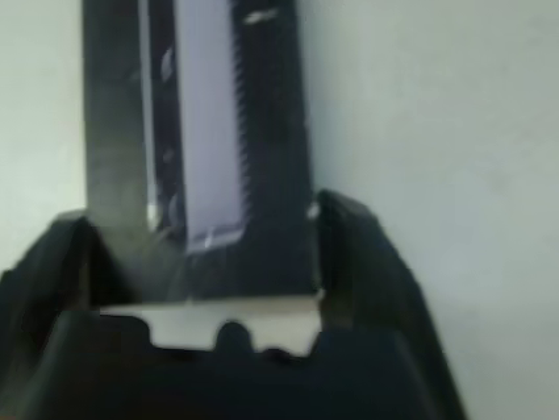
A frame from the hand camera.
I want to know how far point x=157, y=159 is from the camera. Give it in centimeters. approximately 9.4 centimeters
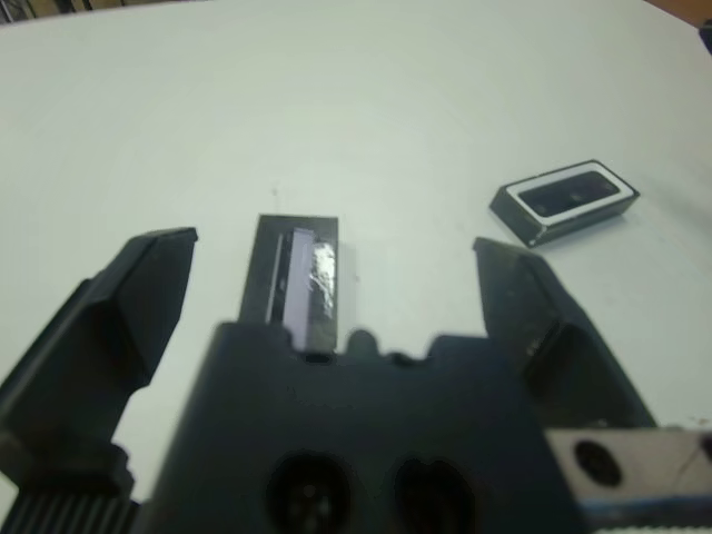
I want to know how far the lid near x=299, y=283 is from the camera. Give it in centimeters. approximately 18.7 centimeters
